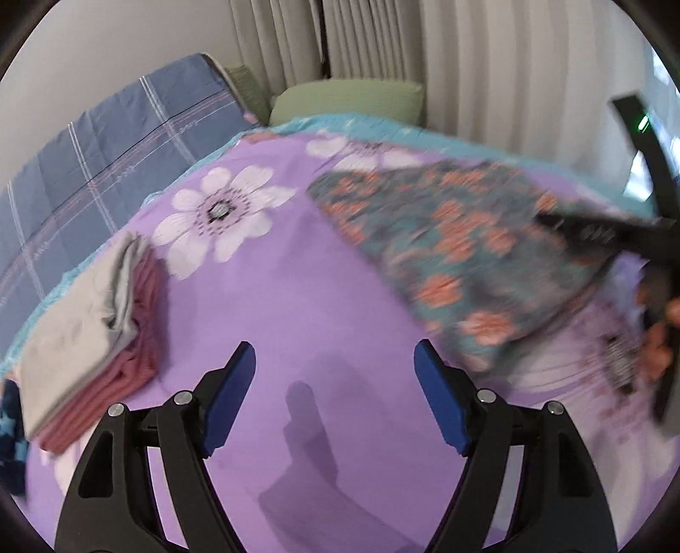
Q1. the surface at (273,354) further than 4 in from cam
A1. Yes.

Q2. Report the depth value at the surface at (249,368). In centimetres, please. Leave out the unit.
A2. 10.3

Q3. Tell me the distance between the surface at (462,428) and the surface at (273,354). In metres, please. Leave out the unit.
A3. 0.113

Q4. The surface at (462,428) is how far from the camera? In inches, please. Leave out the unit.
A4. 2.4

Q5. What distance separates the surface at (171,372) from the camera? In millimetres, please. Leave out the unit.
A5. 143

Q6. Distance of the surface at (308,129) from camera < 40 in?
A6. Yes.

